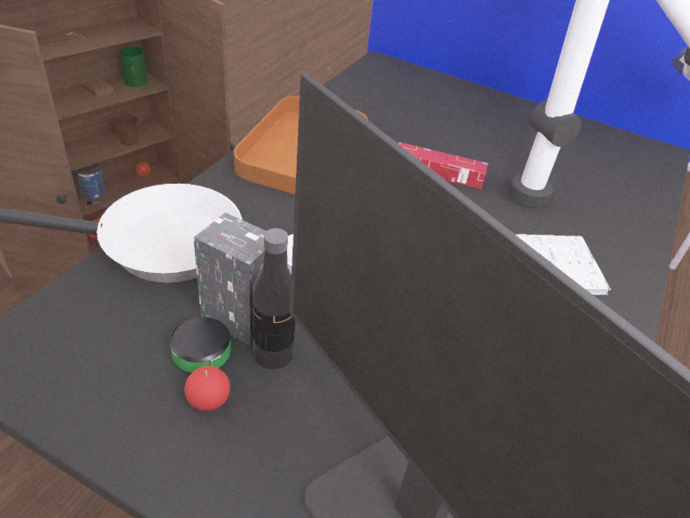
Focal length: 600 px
Say which is nearer to the lens: the can @ (200,344) or the pan @ (147,228). the can
What's the extra depth of the spot at (548,239) beyond the bottle @ (273,305)? approx. 0.360 meters
Determine the distance from the spot at (279,236) to the spot at (118,225). approx. 0.442 meters
what is distance of the box @ (451,166) to the camera approx. 1.263 meters
How far from the camera would you say the spot at (592,397) is? approx. 0.393 meters
Hey, which is nearer the camera, the spot at (561,258) or the spot at (472,157)? the spot at (561,258)
